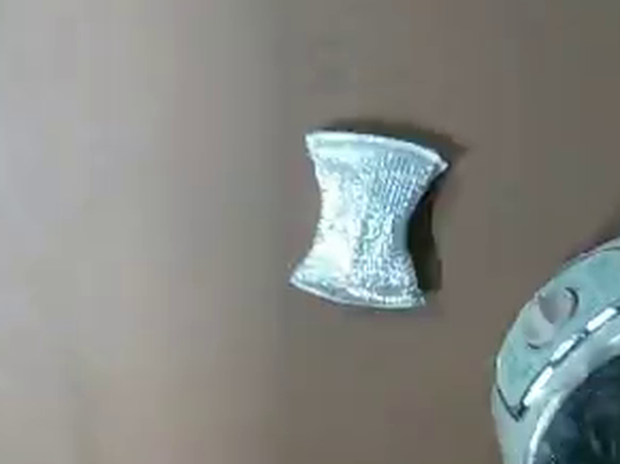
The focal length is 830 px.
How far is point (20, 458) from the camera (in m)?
0.666
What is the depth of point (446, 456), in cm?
61.2
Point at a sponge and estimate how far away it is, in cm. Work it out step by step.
Position in the image: (367, 220)
Endpoints: (358, 304), (378, 137)
Apparent span = sqrt((378 - 358)**2 + (304 - 137)**2) = 168 px
True span ~ 11.7 cm
Depth = focal length * true span / apparent span = 830 * 11.7 / 168 = 57.8 cm
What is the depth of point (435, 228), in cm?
56.2
